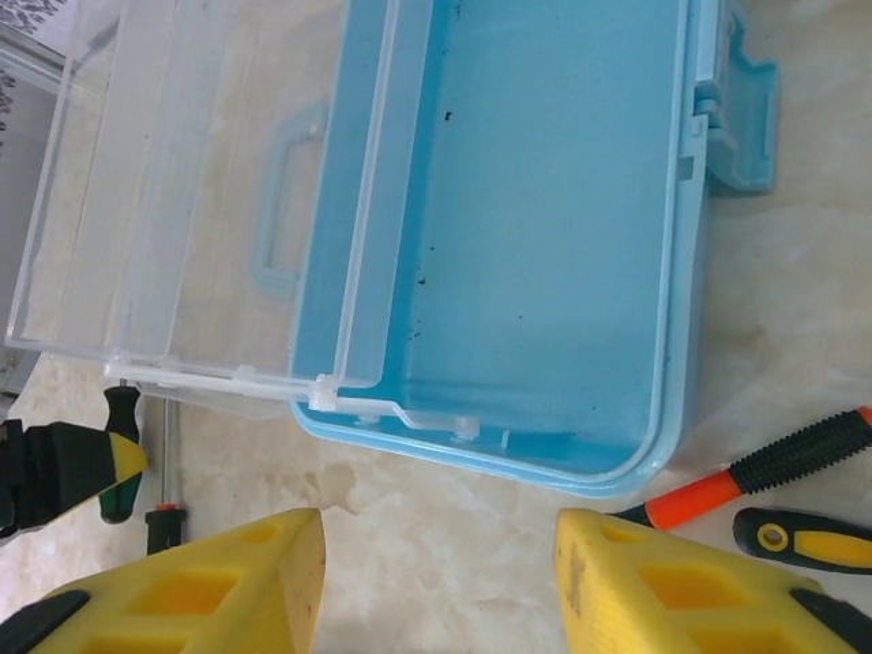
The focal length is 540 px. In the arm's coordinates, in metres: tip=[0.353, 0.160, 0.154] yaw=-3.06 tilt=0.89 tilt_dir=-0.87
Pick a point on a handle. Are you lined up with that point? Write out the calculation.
Handle: pixel (788, 537)
Where the gripper would land if it went straight down: (645, 496)
Error right in the image ≈ 0.044 m
Error up in the image ≈ -0.012 m
Image right, in the arm's axes = (cos(yaw), sin(yaw)) = (cos(-3.06), sin(-3.06)) = (-0.997, -0.082)
Image up, in the arm's axes = (-sin(yaw), cos(yaw)) = (0.082, -0.997)
Move = error right × image right + error up × image up = 0.044 × (-0.997, -0.082) + (-0.012) × (0.082, -0.997) = (-0.045, 0.008) m
Target = tip + move = (0.353, 0.160) + (-0.045, 0.008) = (0.308, 0.168) m
Distance to move = √((-0.045)² + 0.008²) = 0.046 m
Lined up (within 0.02 m)? 0.046 ≥ 0.02, so no
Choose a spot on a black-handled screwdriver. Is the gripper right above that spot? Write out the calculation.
Black-handled screwdriver: pixel (116, 503)
Where the gripper would land if it went straight down: (645, 496)
Error right in the image ≈ -0.361 m
Error up in the image ≈ -0.015 m
Image right, in the arm's axes = (cos(yaw), sin(yaw)) = (cos(-3.06), sin(-3.06)) = (-0.997, -0.082)
Image up, in the arm's axes = (-sin(yaw), cos(yaw)) = (0.082, -0.997)
Move = error right × image right + error up × image up = -0.361 × (-0.997, -0.082) + (-0.015) × (0.082, -0.997) = (0.359, 0.045) m
Target = tip + move = (0.353, 0.160) + (0.359, 0.045) = (0.712, 0.205) m
Distance to move = √(0.359² + 0.045²) = 0.362 m
Lined up (within 0.02 m)? 0.362 ≥ 0.02, so no
